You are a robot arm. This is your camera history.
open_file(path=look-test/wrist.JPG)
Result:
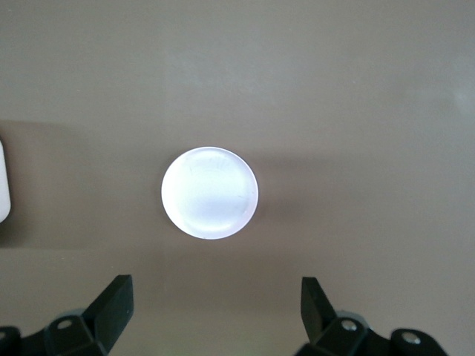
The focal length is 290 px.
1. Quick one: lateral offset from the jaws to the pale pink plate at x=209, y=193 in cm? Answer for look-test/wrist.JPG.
Left 4.4 cm
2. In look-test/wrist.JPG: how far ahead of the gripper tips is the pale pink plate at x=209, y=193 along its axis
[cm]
40.6 cm
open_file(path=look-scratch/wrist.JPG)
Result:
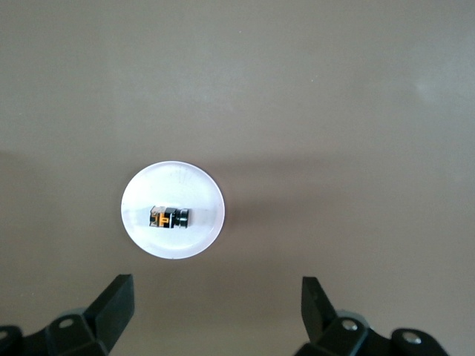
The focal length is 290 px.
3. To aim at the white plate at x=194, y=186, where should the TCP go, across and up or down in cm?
Left 6.9 cm / up 0.4 cm
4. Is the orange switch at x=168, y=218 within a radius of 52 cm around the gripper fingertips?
Yep
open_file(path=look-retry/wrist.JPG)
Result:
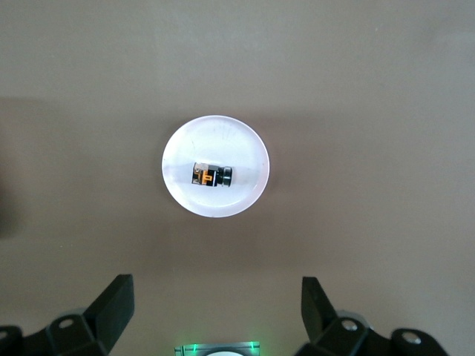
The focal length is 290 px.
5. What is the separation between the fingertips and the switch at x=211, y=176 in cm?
32.6 cm
